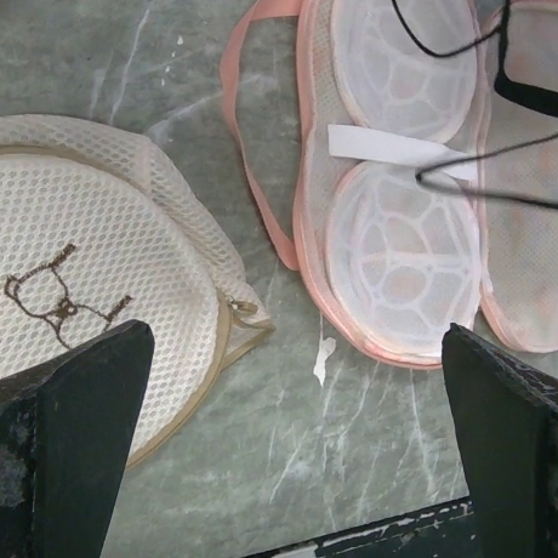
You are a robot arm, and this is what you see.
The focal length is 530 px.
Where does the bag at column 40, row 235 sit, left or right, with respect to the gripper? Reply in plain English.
The bag at column 40, row 235 lies to the gripper's left.
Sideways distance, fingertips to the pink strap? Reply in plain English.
The TCP must translate sideways to align with the pink strap, by 21 mm left.
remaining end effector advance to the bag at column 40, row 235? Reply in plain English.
The approach-axis offset between the TCP and the bag at column 40, row 235 is 88 mm.
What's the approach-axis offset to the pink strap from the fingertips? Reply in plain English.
The pink strap lies ahead of the gripper tips, along the gripper axis, by 282 mm.
